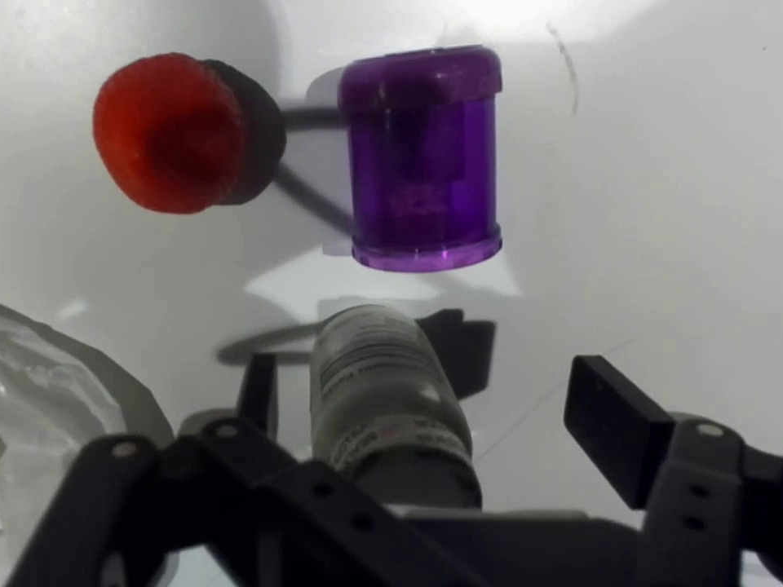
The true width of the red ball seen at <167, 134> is 1.6 inches.
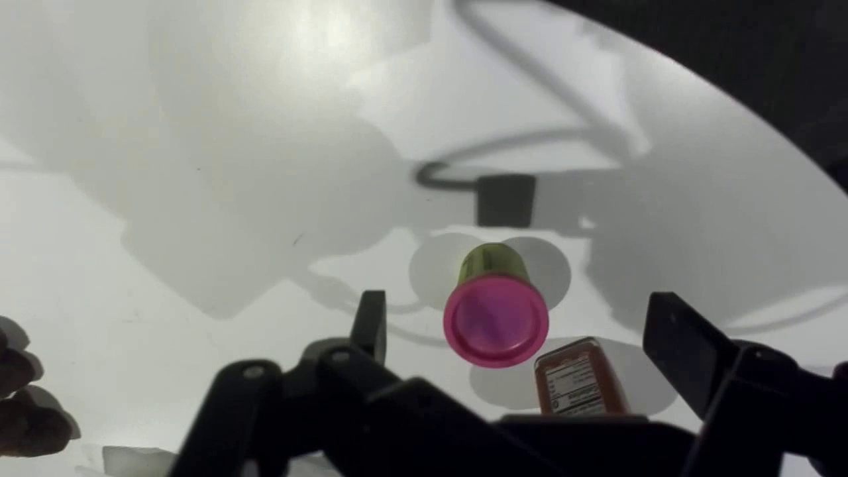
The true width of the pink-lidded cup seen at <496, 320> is 2.0 inches.
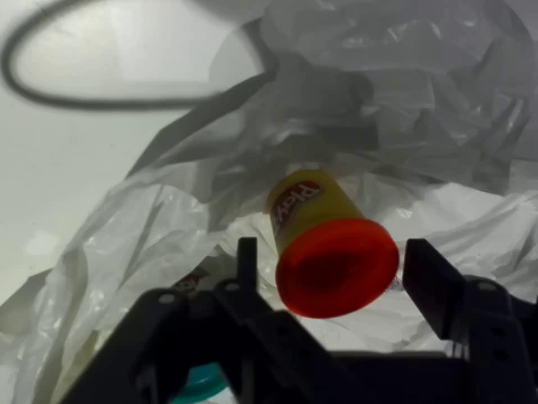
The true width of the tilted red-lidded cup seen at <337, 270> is 1.8 inches.
